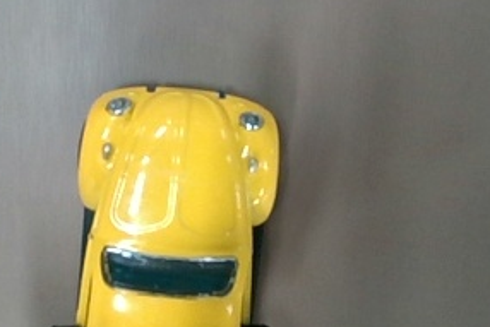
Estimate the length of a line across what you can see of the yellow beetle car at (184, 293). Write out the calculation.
Physical span ~ 3.7 cm
Opposite edges: (81, 288), (248, 297)
Span in pixels = sqrt((248 - 81)**2 + (297 - 288)**2) = 167 px
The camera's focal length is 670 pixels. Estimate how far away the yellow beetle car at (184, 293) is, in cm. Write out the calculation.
Distance from the camera = focal length * physical span / span in pixels = 670 * 3.7 / 167 = 14.8 cm
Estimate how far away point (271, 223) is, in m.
0.17
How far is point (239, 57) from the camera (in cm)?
16.9
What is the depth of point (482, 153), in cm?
17.0
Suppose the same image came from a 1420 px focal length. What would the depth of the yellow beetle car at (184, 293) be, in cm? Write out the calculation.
Distance from the camera = focal length * physical span / span in pixels = 1420 * 3.7 / 167 = 31.5 cm
